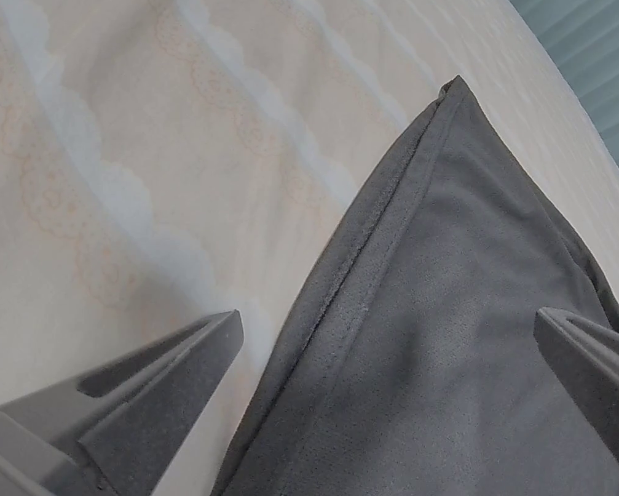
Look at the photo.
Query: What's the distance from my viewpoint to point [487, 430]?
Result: 14.8 cm
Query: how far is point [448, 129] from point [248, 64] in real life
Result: 14.4 cm
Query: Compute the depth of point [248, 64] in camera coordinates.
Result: 13.5 cm
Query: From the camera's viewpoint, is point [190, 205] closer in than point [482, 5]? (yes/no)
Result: Yes
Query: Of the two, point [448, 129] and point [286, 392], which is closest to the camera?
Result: Point [286, 392]
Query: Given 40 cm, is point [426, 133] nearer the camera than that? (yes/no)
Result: Yes
